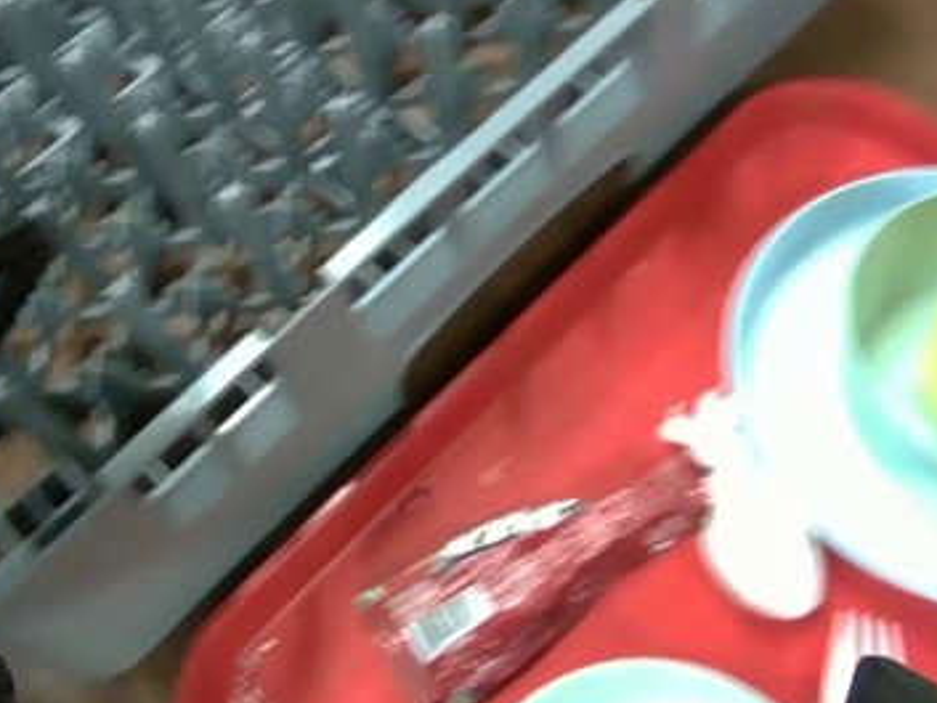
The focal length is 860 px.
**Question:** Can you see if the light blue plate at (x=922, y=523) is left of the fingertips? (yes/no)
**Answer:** no

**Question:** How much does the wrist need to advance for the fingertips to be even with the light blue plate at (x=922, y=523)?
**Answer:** 19.5 cm

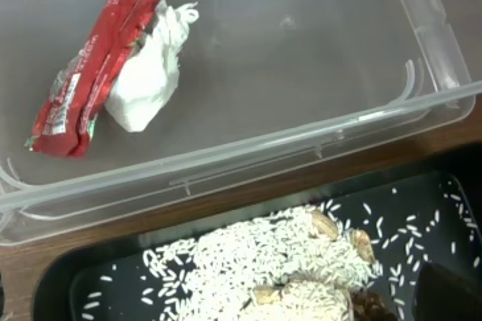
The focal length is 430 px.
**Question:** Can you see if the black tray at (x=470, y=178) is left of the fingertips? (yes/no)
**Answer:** no

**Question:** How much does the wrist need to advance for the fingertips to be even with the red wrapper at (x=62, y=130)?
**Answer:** 11.5 cm

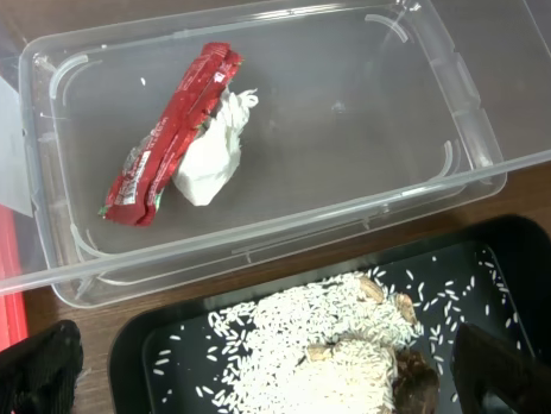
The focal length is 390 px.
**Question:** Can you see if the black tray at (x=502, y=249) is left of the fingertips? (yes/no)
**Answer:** no

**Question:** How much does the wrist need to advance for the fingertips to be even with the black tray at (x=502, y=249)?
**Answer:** 15.4 cm

